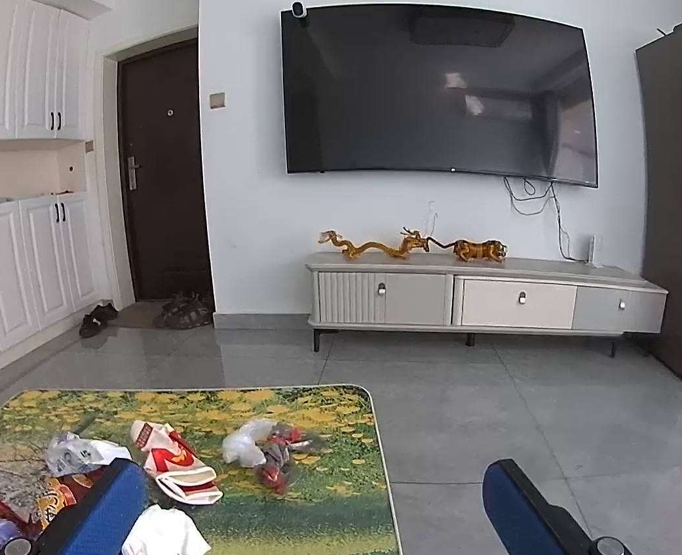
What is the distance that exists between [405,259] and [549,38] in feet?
4.709

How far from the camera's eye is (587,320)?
5.459 feet

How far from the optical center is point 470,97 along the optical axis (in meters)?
1.743

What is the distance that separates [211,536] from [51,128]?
283.0 centimetres

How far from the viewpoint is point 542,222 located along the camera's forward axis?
1884 millimetres

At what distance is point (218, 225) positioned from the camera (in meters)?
2.081

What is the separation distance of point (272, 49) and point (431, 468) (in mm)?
2008

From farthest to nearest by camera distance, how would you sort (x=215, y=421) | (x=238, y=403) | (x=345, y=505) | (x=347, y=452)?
(x=238, y=403)
(x=215, y=421)
(x=347, y=452)
(x=345, y=505)

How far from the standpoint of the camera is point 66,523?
0.205 ft

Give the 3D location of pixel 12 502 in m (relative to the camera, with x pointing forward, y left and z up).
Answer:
(0.267, 0.348, -0.220)

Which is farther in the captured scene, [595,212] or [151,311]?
[151,311]

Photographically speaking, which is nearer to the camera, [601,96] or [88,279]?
[601,96]

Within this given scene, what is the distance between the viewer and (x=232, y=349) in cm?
188.2

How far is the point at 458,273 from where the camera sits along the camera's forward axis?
169.2cm

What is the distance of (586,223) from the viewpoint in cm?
185.3

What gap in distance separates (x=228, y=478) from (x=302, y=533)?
0.350 feet

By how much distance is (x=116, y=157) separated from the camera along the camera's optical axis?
8.648ft

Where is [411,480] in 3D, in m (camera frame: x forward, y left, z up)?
(0.959, -0.196, -0.528)

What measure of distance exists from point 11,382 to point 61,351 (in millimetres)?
412

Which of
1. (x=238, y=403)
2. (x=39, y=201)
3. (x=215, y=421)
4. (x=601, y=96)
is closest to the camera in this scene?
(x=215, y=421)

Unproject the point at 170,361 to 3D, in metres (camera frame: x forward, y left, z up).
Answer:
(1.765, 0.813, -0.382)

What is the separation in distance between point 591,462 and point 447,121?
154.1 cm

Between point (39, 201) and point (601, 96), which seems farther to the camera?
point (39, 201)
